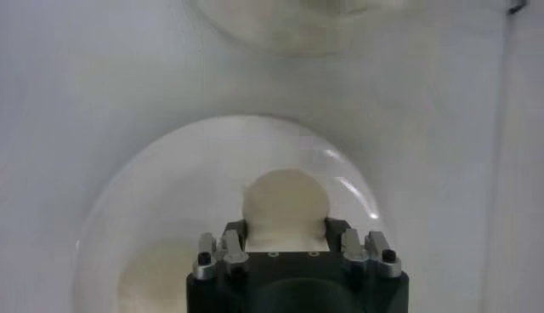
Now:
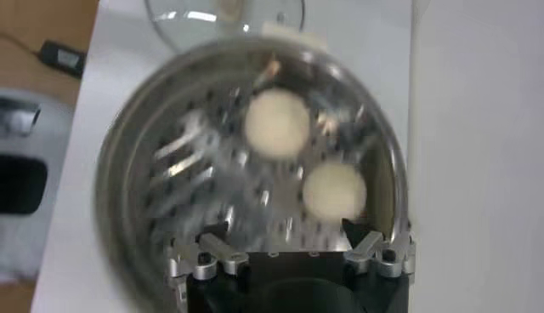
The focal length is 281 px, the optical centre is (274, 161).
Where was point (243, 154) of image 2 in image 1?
out of view
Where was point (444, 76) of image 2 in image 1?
out of view
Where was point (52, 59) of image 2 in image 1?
out of view
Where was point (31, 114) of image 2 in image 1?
out of view
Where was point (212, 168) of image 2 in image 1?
out of view
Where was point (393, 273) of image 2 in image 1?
on the gripper
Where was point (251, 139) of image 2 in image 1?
out of view
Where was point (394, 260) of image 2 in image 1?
on the gripper
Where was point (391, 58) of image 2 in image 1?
out of view
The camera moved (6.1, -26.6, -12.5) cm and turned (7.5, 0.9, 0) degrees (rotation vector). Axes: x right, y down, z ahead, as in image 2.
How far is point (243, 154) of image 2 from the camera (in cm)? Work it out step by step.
Match in image 1: out of view, so can't triangulate
Depth ≈ 32.7 cm
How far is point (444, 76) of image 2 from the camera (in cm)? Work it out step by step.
Match in image 1: out of view, so can't triangulate
Depth ≈ 51.7 cm
